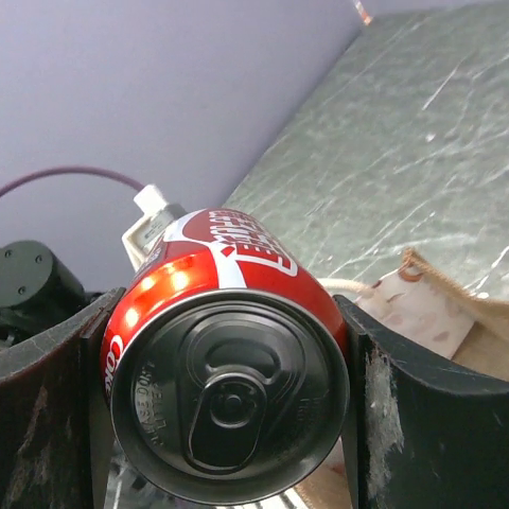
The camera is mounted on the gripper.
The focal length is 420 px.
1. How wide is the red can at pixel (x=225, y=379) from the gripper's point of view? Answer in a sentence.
Measured across, the red can at pixel (x=225, y=379) comes to 6.5 cm.
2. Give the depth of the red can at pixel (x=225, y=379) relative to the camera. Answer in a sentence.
Relative to the camera, the red can at pixel (x=225, y=379) sits at a depth of 9.1 cm.
